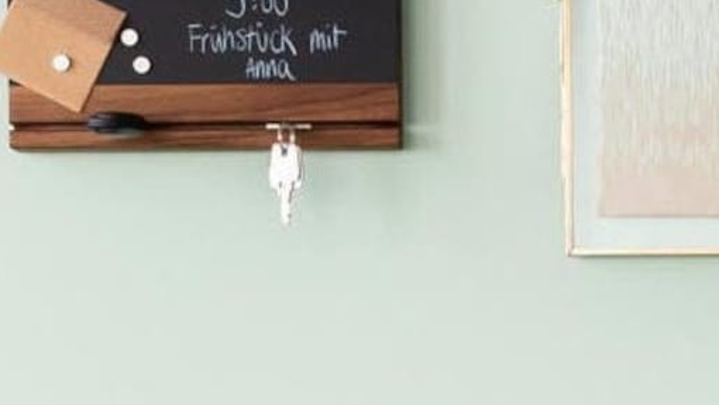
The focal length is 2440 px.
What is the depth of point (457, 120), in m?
1.758
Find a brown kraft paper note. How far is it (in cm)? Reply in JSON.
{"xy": [54, 37], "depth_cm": 172.4}
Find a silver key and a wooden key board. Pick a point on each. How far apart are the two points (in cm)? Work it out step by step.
Silver key: pixel (285, 174), depth ≈ 171.5 cm
Wooden key board: pixel (227, 33), depth ≈ 172.7 cm
Difference in the image plane ≈ 10.7 cm
Depth difference = 172.7 - 171.5 = 1.2 cm
Total distance = √(difference in the image plane² + depth difference²) = √(10.7² + 1.2²) = 10.8 cm
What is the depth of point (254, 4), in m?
1.727
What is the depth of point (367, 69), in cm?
172.7
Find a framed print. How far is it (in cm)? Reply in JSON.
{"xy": [716, 17], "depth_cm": 174.6}
